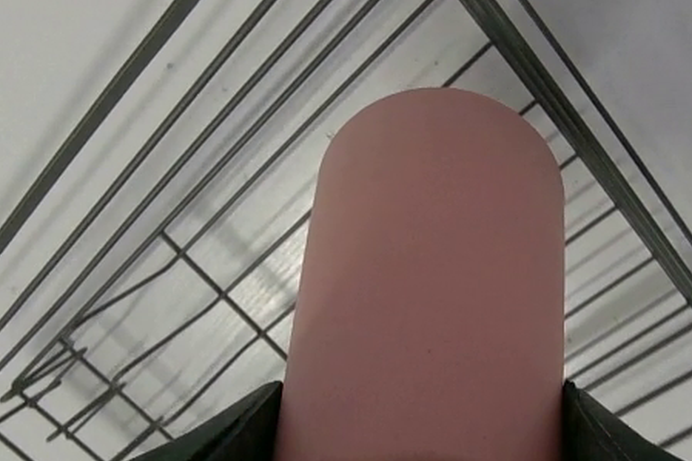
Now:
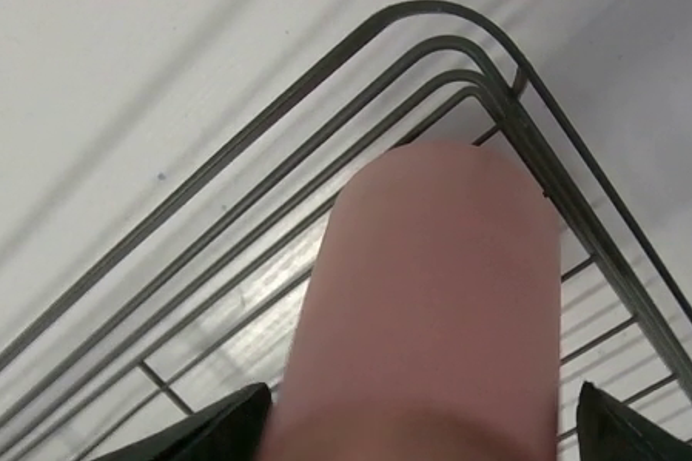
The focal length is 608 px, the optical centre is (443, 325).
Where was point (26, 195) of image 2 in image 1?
[57, 77]
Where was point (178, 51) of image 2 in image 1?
out of view
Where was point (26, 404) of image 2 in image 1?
[63, 277]
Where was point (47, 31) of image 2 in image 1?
out of view
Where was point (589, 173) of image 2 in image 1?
[537, 26]
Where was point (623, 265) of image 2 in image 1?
[571, 112]
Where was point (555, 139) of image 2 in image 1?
out of view
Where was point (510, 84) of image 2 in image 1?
out of view
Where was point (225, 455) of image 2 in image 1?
on the gripper
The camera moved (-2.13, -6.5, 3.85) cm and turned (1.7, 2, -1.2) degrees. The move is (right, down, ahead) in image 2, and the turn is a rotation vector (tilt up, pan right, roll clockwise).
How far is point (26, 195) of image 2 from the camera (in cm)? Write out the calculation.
In image 1: (57, 77)
Lens distortion: small
Without the rotation = (57, 77) rotated by (-1.7, -2, 1.2) degrees = (37, 84)
Shift in y = 84 - 195 = -111 px
Pixels from centre = 84 - 325 = -241 px
Depth = (focal length * move down - pixels from centre * move ahead) / shift = (608 * (-6.5) - (-241) * 3.85) / (-111) = (-3952 - (-927.85)) / (-111) = -3024.15 / (-111) = 27.2 cm
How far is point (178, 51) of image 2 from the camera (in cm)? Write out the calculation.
In image 1: out of view, so can't triangulate
Depth by eye: about 23.3 cm
